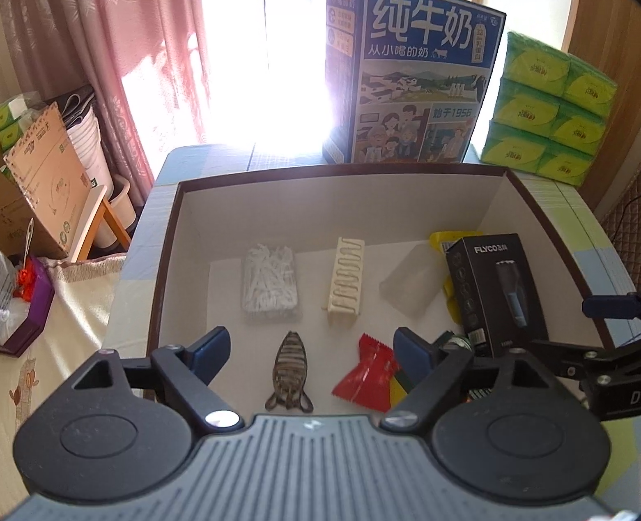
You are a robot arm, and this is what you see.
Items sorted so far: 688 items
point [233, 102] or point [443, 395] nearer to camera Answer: point [443, 395]
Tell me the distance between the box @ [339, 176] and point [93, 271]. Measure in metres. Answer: around 0.734 m
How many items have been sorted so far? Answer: 688 items
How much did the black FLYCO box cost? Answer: Can't tell from the photo
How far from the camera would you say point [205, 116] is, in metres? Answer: around 1.221 m
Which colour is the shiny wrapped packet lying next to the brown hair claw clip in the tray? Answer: Red
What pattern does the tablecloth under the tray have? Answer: Checked squares
